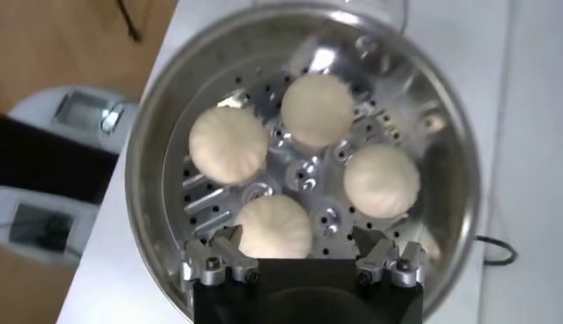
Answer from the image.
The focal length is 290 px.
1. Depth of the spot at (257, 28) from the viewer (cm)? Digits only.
27.1
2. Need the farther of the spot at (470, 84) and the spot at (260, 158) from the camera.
spot at (470, 84)
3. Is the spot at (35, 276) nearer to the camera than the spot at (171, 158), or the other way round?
spot at (171, 158)
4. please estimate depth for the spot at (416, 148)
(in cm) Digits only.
29.7
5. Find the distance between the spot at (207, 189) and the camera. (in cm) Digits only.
29.2
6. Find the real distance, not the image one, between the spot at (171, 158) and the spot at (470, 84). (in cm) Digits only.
52.0
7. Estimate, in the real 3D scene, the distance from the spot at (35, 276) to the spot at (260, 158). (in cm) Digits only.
124.2
